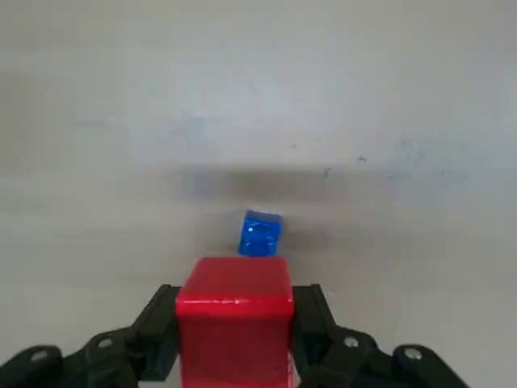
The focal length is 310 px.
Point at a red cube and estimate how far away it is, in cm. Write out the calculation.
Position in the image: (234, 302)
Opposite edges: (178, 322), (291, 322)
Span in the image = 291 − 178 = 113 px
True span ≈ 4.3 cm
Depth = focal length × true span / span in the image = 310 × 4.3 / 113 = 11.8 cm
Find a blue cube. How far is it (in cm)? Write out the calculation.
Position in the image: (262, 226)
Opposite edges: (241, 231), (279, 238)
Span in the image = √((279 − 241)² + (238 − 231)²) = 39 px
True span ≈ 3.1 cm
Depth = focal length × true span / span in the image = 310 × 3.1 / 39 = 24.6 cm
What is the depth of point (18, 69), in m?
0.267
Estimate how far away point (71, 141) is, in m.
0.276
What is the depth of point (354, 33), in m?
0.262
